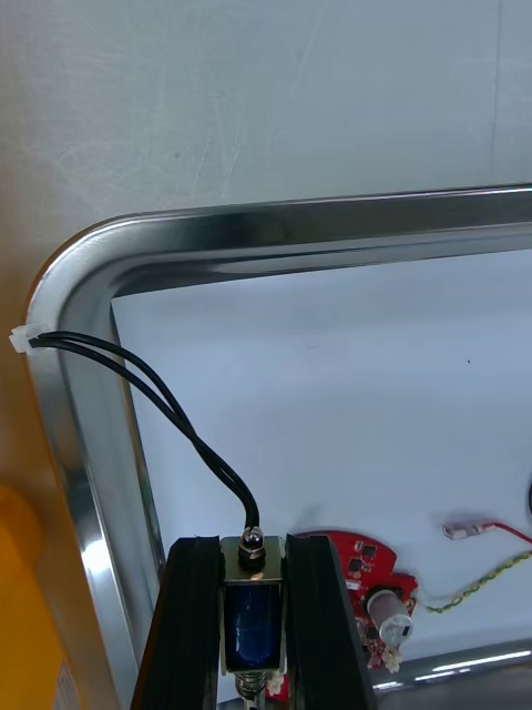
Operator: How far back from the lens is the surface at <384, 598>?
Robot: 19.8 centimeters
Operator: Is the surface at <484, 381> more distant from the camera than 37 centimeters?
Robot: No
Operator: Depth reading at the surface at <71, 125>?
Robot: 13.6 centimeters
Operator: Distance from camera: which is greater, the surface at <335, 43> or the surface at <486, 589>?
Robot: The surface at <486, 589>
